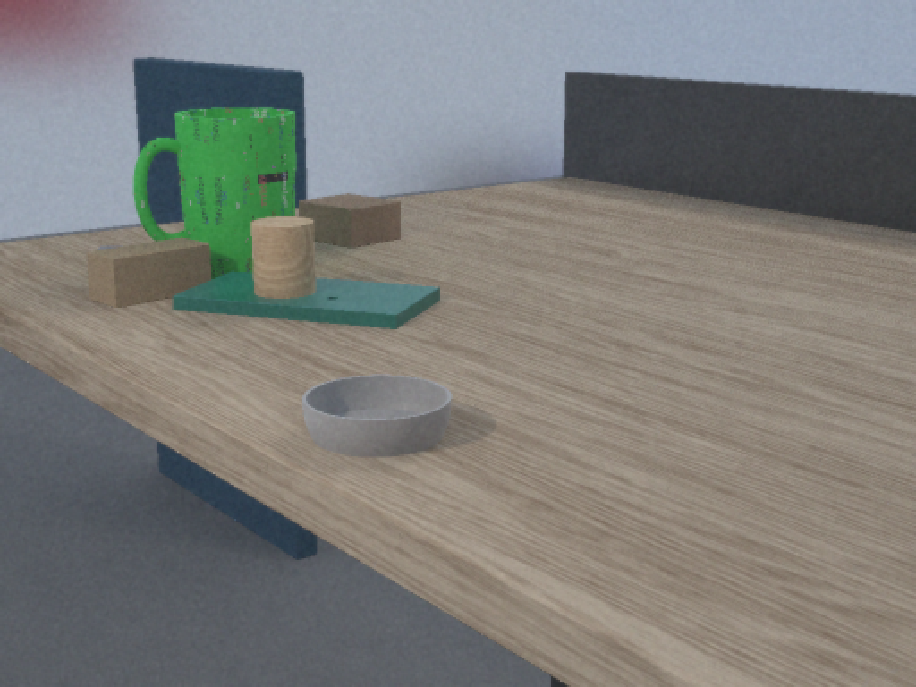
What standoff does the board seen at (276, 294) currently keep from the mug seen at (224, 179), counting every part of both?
0.011 meters.
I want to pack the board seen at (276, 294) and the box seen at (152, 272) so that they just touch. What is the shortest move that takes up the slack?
0.004 meters.
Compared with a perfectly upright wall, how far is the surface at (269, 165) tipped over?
2 deg.
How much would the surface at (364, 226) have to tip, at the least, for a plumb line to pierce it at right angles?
90 deg.
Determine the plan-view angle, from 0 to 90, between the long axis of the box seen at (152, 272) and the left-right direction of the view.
46 deg.
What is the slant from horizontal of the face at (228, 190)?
88 deg.
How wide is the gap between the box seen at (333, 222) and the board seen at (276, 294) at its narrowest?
0.155 meters.
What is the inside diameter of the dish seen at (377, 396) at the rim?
0.069 meters.
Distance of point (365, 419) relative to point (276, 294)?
0.294 meters.
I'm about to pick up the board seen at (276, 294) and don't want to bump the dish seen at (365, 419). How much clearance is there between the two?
0.168 meters.
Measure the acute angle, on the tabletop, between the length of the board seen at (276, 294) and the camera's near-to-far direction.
71 deg.
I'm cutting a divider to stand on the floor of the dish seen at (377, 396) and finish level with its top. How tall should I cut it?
0.017 meters.
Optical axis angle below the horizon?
15 deg.
